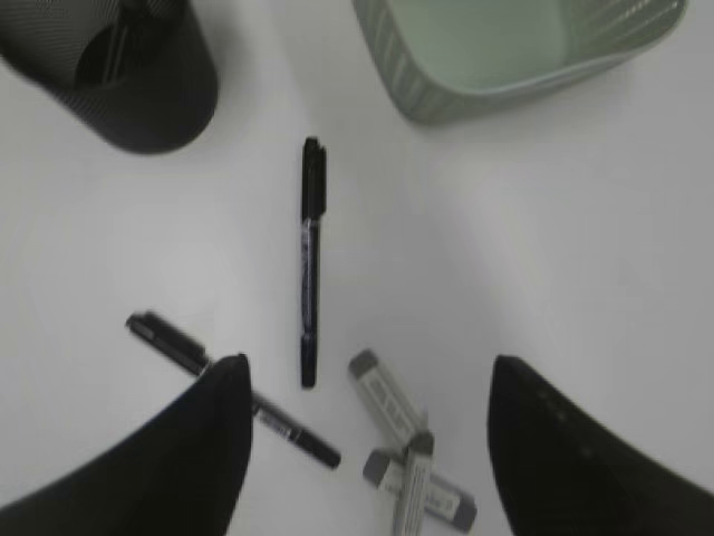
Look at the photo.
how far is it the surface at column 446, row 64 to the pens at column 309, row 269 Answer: ~0.158 m
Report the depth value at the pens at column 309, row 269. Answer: ~0.313 m
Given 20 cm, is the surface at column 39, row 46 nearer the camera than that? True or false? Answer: false
